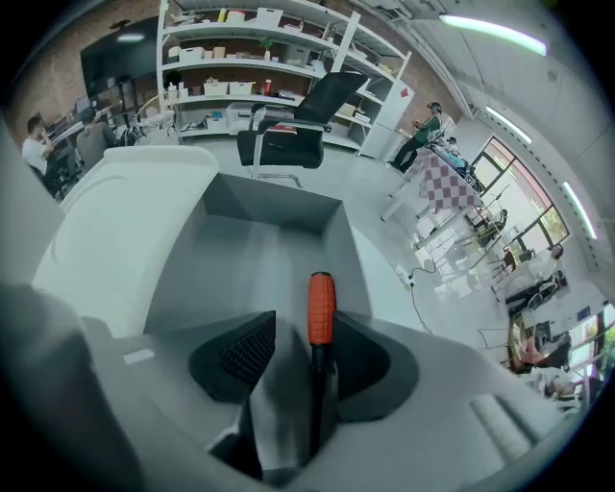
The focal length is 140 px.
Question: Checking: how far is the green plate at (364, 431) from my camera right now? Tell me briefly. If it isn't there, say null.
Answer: null

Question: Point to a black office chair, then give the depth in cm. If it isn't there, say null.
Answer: (288, 135), 95 centimeters

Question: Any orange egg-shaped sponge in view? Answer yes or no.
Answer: No

